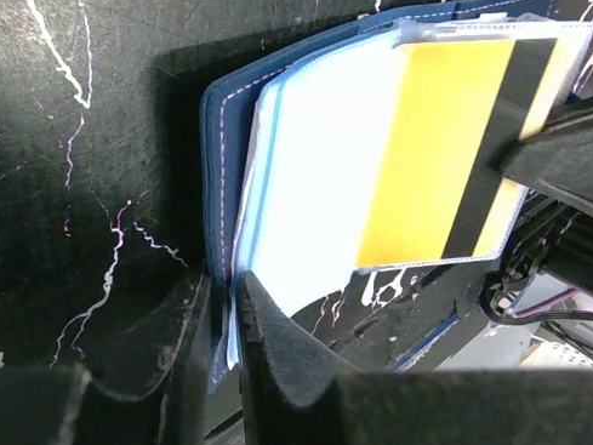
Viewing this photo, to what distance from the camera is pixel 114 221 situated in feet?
0.38

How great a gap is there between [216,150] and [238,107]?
0.01 meters

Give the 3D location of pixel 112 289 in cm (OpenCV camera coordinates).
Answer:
(-4.5, 1.6, 12.5)

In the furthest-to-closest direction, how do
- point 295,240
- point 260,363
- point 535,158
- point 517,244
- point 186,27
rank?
point 517,244 → point 535,158 → point 295,240 → point 186,27 → point 260,363

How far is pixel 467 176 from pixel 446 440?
0.16m

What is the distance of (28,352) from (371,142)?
11.0cm

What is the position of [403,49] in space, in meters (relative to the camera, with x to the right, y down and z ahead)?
(0.029, -0.048, 0.148)

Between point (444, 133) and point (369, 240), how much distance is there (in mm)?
43

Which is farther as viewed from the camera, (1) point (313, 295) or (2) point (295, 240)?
(1) point (313, 295)

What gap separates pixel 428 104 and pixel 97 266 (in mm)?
105

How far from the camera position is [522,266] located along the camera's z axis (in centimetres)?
43.6

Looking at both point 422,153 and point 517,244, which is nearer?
point 422,153

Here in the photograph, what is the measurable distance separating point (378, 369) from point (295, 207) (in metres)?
0.21

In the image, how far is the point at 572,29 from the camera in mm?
156

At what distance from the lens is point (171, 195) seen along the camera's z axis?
12.5 cm

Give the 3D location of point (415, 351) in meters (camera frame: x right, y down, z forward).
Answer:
(0.079, 0.087, 0.368)

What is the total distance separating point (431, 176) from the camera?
0.18 meters

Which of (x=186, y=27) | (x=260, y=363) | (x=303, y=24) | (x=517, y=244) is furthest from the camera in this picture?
(x=517, y=244)

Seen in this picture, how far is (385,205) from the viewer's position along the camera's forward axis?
0.18 m

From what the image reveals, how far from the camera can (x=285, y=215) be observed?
145mm

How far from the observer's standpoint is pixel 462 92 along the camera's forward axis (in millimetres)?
161

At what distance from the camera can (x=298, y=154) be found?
0.446 ft

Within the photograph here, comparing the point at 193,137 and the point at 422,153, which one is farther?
the point at 422,153
